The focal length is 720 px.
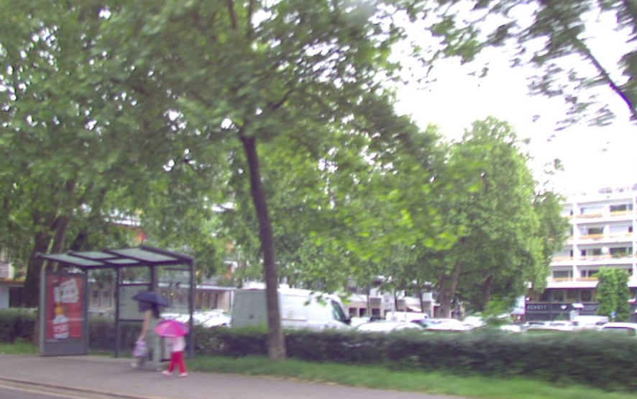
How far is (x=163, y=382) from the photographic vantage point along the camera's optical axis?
13.5 m

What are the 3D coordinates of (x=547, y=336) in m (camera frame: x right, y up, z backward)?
(4.47, -2.64, -14.31)

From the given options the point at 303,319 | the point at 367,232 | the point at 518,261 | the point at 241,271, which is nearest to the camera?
the point at 367,232

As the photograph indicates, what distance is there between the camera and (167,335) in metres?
13.8

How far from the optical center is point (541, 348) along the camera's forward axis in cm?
1418

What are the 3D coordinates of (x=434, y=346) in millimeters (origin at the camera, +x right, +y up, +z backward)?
(2501, -3093, -15551)

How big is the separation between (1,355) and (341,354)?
8.04 meters

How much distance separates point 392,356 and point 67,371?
7.43m

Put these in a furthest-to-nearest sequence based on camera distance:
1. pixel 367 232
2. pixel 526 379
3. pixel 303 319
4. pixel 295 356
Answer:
1. pixel 303 319
2. pixel 367 232
3. pixel 295 356
4. pixel 526 379

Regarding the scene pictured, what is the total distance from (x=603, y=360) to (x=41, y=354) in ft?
50.5

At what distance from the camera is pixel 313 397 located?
11.6 metres

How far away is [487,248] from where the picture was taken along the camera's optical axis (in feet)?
215

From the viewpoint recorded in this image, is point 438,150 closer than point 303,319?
Yes

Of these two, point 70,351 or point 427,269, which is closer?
point 70,351

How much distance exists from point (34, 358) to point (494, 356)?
12271 mm

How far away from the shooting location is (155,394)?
11.8 meters

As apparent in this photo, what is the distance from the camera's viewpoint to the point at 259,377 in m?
14.3

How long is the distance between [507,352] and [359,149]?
6.27 meters

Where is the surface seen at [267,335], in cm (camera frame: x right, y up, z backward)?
(-137, -345, -1854)

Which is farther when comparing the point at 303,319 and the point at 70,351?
the point at 303,319

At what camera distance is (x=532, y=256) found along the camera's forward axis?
65.5 m

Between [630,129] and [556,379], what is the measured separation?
4945 millimetres

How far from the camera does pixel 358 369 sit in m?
14.4
